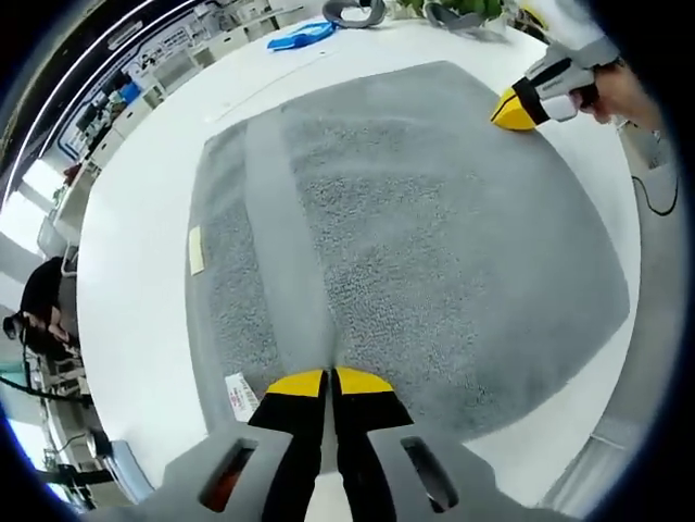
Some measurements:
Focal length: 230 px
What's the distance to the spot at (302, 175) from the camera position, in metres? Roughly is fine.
Maybe 0.17 metres.
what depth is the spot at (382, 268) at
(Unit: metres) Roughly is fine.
Roughly 0.13 metres from the viewpoint.
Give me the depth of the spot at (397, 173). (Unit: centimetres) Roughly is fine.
It's roughly 15 centimetres from the lens.
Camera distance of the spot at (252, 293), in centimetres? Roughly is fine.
I'd estimate 15 centimetres.
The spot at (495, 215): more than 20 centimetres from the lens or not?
no
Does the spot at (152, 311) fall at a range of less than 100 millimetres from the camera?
no
